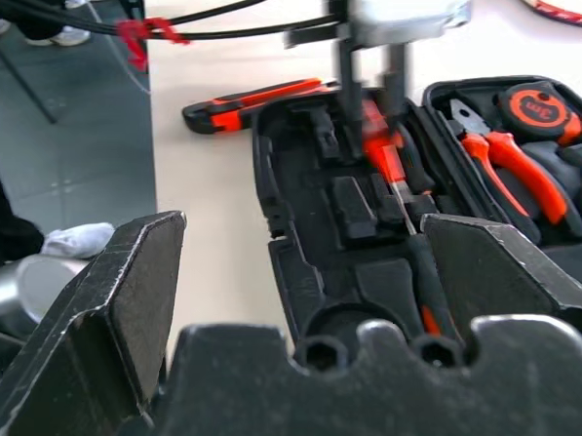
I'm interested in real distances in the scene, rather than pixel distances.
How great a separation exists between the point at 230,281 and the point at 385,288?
9.4 cm

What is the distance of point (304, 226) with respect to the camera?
261 mm

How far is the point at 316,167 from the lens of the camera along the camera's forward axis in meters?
0.297

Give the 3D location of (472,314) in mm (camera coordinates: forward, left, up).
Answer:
(82, -38, -20)

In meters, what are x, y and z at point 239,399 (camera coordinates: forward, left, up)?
(0.043, 0.006, -0.020)

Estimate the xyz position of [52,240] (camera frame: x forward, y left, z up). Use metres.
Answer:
(0.987, 0.621, -0.058)

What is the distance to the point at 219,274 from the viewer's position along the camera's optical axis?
9.69 inches

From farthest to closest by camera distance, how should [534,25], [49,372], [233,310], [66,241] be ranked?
[66,241] → [534,25] → [233,310] → [49,372]

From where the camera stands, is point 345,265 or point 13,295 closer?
point 345,265

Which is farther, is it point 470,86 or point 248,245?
point 470,86

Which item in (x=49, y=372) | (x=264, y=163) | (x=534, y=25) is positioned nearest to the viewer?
(x=49, y=372)

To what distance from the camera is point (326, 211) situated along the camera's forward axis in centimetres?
27.3

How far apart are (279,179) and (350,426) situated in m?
0.248

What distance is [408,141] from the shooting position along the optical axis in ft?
0.968

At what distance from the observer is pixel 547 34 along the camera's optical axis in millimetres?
411

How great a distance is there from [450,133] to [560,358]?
0.274m

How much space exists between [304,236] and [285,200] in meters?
0.029

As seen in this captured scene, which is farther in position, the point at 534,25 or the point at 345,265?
the point at 534,25

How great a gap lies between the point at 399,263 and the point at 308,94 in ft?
0.526

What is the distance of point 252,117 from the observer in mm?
308

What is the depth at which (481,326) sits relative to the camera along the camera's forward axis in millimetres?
54

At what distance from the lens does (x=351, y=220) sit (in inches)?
9.97

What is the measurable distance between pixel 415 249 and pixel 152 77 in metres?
0.297
